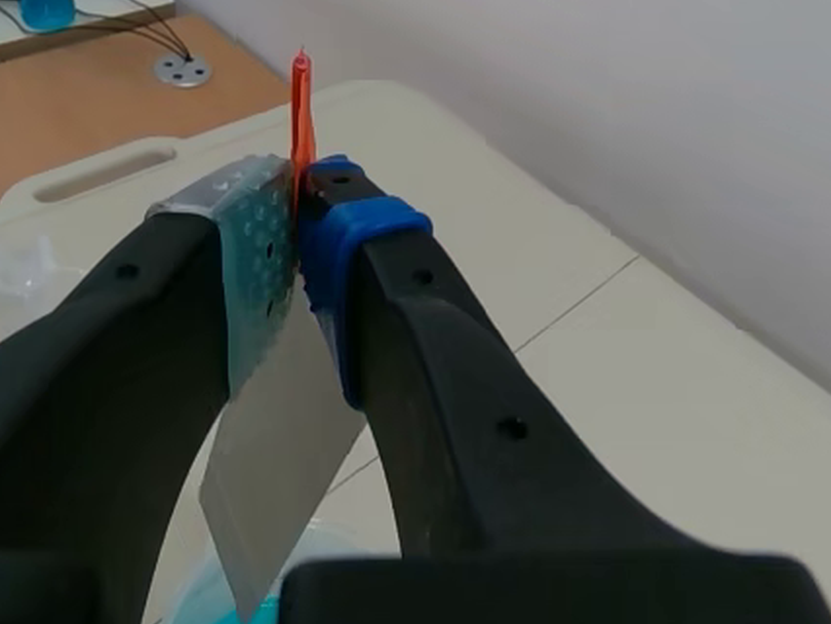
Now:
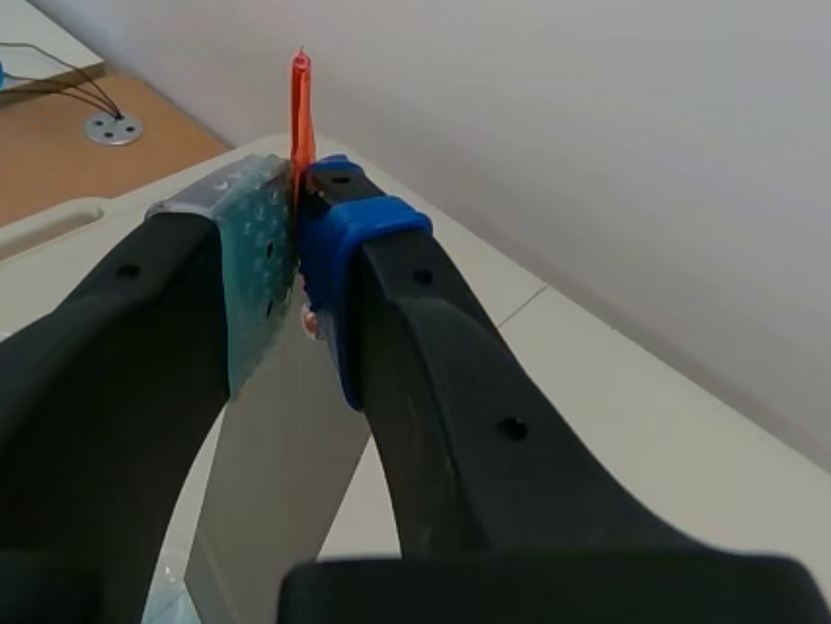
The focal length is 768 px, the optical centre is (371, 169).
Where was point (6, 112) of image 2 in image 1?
[77, 48]
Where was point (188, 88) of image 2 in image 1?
[259, 32]
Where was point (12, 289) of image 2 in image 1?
[84, 226]
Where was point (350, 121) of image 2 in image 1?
[420, 69]
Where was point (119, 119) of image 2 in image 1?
[189, 61]
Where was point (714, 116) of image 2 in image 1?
out of view
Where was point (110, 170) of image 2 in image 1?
[178, 112]
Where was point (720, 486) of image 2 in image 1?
[825, 483]
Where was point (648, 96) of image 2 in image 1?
[762, 58]
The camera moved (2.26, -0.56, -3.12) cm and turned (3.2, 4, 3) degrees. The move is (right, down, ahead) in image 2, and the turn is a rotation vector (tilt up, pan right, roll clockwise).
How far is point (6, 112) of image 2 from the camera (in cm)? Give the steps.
In image 1: (77, 48)
Lens distortion: small
With the camera's turn undone = (77, 48) rotated by (-3.2, -4, -3) degrees = (11, 106)
Disparity in y = 106 - 112 = -6 px, too small to triangulate
Depth ≈ 101.7 cm
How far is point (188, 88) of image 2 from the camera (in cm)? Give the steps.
In image 1: (259, 32)
Lens distortion: small
With the camera's turn undone = (259, 32) rotated by (-3.2, -4, -3) degrees = (199, 82)
Disparity in x = 199 - 188 = 11 px
Pixels from centre = 199 - 371 = -172 px
Depth = (focal length × move right - pixels from centre × move ahead) / disparity = (768 × 2.26 - (-172) × (-3.12)) / 11 = (1735.68 - 536.64) / 11 = 1199.04 / 11 = 109.0 cm
